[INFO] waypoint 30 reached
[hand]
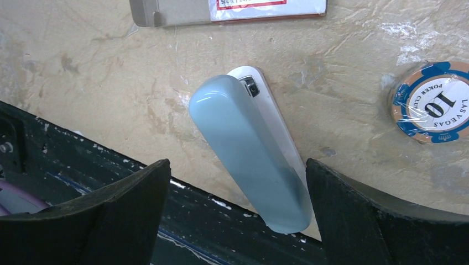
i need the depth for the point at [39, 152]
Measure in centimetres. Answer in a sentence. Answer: The camera is 27.7 cm from the point at [39, 152].
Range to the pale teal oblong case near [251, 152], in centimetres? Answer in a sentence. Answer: It's 12.1 cm away.
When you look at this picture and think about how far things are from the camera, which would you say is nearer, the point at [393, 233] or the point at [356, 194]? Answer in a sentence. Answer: That's the point at [393, 233].
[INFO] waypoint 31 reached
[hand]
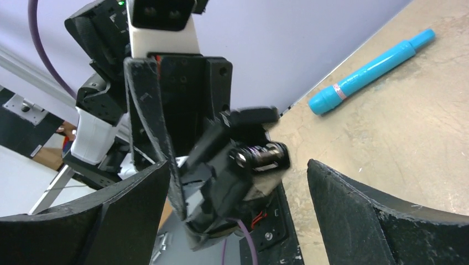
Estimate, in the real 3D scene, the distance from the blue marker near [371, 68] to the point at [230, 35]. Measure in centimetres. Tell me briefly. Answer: Approximately 32.4 cm.
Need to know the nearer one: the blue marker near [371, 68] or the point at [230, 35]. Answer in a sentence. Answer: The blue marker near [371, 68] is nearer the lens.
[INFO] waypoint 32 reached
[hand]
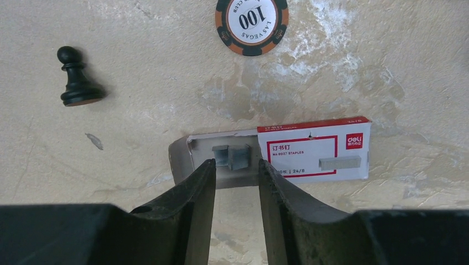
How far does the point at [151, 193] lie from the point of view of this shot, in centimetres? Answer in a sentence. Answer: The camera is 17.7 cm from the point at [151, 193].
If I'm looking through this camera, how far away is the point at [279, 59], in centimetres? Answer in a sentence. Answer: The camera is 13.9 cm from the point at [279, 59].
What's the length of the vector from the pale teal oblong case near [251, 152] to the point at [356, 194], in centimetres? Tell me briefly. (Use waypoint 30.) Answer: About 5.1 cm, straight-line.
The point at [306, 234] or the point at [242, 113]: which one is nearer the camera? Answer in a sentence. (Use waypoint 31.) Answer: The closer one is the point at [242, 113].
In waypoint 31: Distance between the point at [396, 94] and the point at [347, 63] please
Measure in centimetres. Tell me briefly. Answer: Roughly 18.3 cm.
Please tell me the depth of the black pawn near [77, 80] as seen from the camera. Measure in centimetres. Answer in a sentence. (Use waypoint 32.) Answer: It's roughly 13.5 cm from the lens.
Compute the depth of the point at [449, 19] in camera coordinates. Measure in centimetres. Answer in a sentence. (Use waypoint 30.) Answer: The depth is 11.7 cm.
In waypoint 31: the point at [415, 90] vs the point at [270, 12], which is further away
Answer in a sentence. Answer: The point at [270, 12] is further.
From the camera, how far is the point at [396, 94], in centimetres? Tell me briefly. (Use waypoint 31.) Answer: Depth: 40.0 cm.
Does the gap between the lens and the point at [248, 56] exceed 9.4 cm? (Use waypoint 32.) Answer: yes
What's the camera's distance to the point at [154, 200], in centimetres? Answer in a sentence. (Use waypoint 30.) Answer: Its depth is about 12.1 cm.
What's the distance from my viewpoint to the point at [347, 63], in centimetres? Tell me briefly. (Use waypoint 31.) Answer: Close to 55.4 cm.
